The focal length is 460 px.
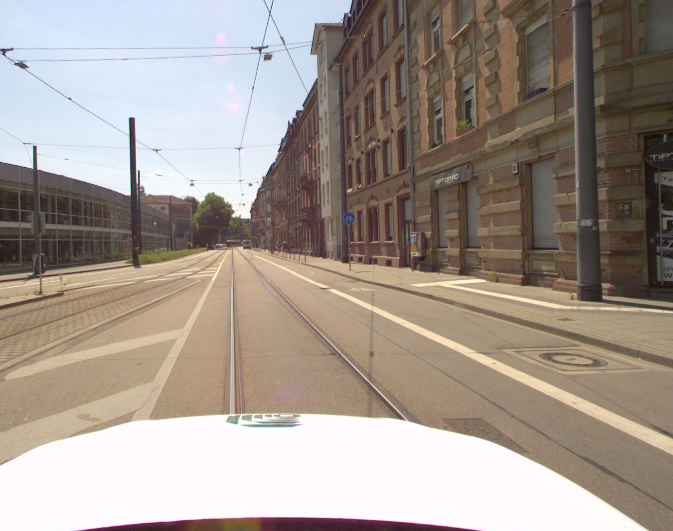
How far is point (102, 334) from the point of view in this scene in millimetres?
7256

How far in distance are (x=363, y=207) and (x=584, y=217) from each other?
18941 millimetres

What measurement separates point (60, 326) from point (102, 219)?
36.3m

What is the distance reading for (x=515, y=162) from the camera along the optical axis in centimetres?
1372

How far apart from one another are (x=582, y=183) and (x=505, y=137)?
430 centimetres

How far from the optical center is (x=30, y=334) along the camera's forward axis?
721 cm

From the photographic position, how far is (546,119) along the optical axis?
40.4ft

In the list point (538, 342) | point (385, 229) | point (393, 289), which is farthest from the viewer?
point (385, 229)

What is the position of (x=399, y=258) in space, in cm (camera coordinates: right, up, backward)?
(284, 37, -2309)

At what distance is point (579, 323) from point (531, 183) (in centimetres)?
634

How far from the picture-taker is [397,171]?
22631mm

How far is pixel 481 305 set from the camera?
34.0ft

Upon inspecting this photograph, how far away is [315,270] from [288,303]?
13945 mm

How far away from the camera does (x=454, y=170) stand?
16926mm

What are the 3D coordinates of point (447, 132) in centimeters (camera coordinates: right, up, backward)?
(397, 493, -1774)

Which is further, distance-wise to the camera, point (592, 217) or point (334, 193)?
point (334, 193)

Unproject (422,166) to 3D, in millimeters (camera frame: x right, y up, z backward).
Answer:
(3453, 4189, -20029)

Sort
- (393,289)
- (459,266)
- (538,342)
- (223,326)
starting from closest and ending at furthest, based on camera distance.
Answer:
(538,342) < (223,326) < (393,289) < (459,266)

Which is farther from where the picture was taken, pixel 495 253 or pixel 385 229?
pixel 385 229

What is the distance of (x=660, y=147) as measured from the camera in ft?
33.9

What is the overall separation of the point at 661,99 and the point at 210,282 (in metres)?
14.1

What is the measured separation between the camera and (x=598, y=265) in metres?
11.2

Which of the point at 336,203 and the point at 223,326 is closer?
the point at 223,326
